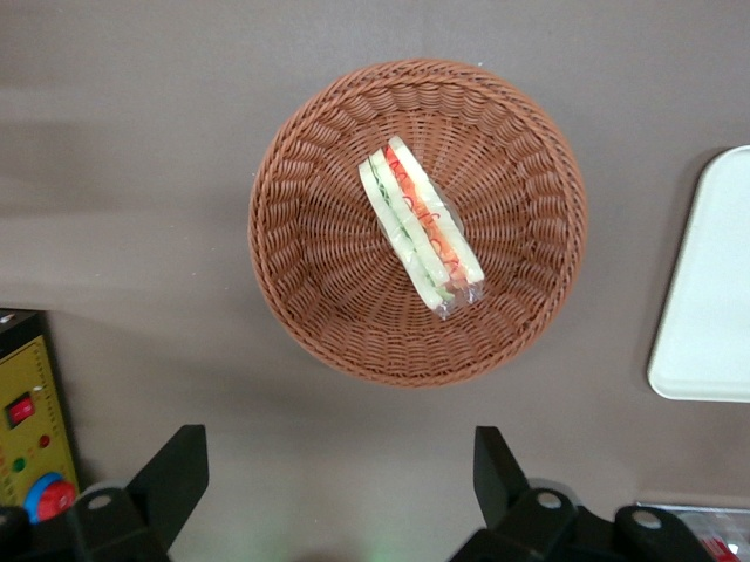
The basket at pixel (x=305, y=269) is roughly 288 millimetres across.
Of the sandwich at pixel (x=420, y=230) and the basket at pixel (x=305, y=269), the more remote from the camera is the basket.
From the lens, the tray at pixel (x=708, y=292) is about 457 millimetres away.
